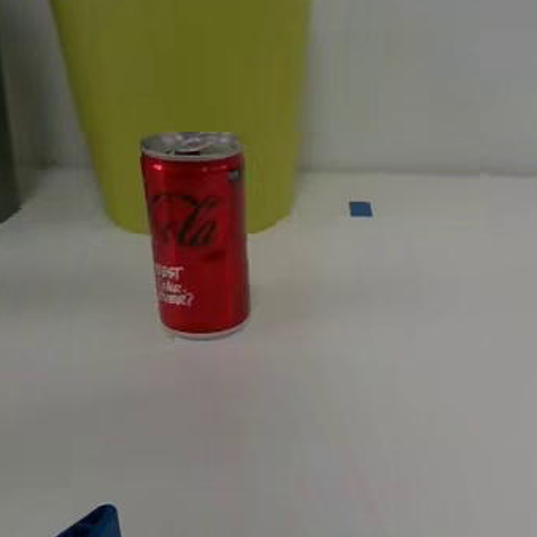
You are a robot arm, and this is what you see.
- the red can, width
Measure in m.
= 0.049
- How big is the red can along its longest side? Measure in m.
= 0.109
